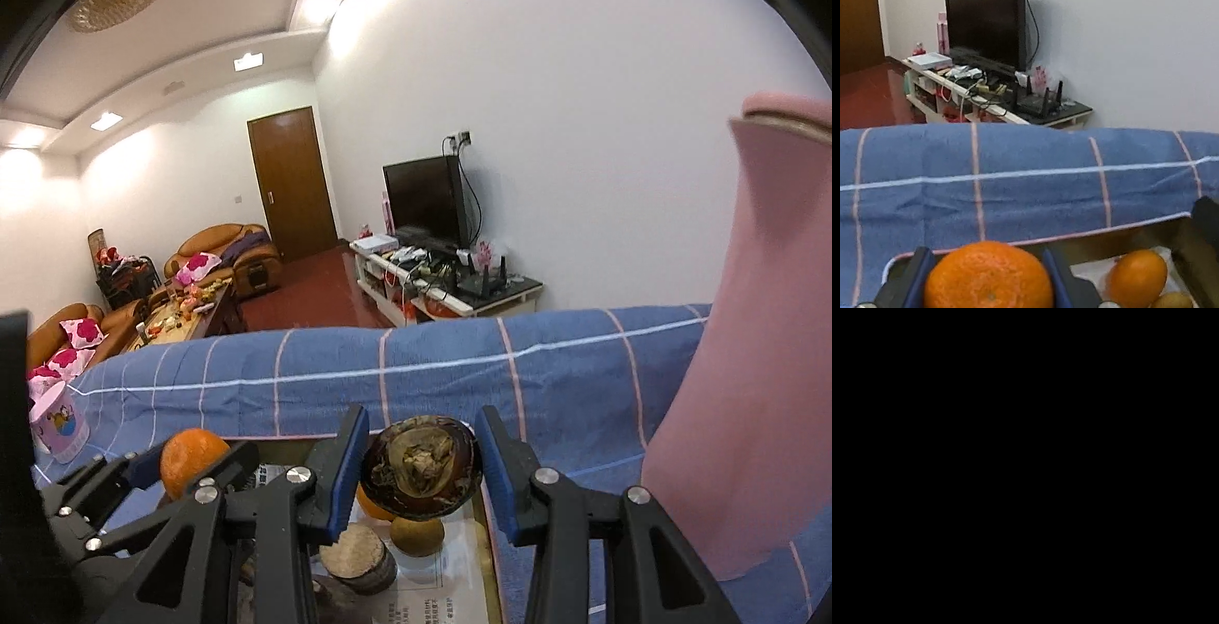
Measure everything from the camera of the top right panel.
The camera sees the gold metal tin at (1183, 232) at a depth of 0.19 meters.
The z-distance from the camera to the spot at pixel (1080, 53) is 1.30 meters.
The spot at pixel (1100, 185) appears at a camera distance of 0.21 meters.
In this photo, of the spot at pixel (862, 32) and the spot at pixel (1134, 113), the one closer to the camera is the spot at pixel (1134, 113).
